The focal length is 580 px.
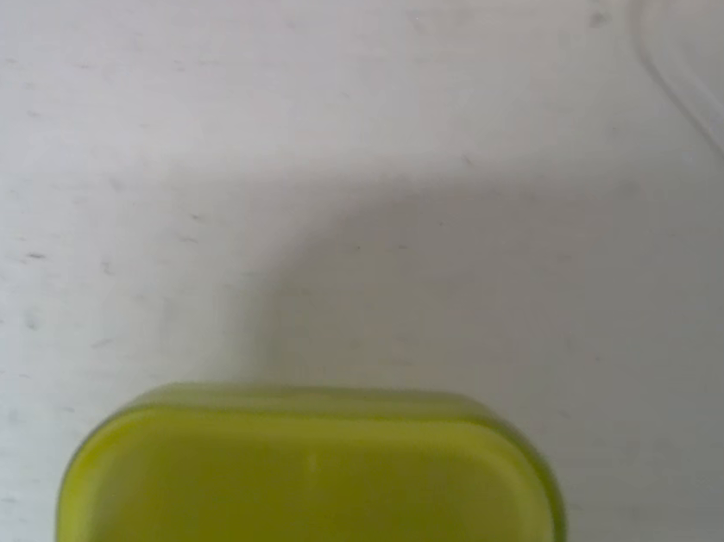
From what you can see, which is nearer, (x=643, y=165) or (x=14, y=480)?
(x=14, y=480)

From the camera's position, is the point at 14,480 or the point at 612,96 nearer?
the point at 14,480

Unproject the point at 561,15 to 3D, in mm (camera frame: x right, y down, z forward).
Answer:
(46, -56, 142)

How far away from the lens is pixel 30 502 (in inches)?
4.79

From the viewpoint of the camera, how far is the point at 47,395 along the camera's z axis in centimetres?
12.3

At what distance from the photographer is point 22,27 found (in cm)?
12.8

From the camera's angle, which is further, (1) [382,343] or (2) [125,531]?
(1) [382,343]

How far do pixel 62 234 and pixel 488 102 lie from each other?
0.335ft

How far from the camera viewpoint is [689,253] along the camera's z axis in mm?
142

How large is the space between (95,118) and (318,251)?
0.194 feet

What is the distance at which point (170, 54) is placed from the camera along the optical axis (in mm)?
131

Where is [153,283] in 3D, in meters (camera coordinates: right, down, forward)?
(-0.048, 0.003, 0.128)

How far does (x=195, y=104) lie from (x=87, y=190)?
0.031 metres

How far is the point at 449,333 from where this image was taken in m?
0.134

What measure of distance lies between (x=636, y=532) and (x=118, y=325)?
123mm

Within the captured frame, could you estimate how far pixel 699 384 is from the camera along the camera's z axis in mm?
140

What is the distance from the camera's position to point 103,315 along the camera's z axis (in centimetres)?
12.6
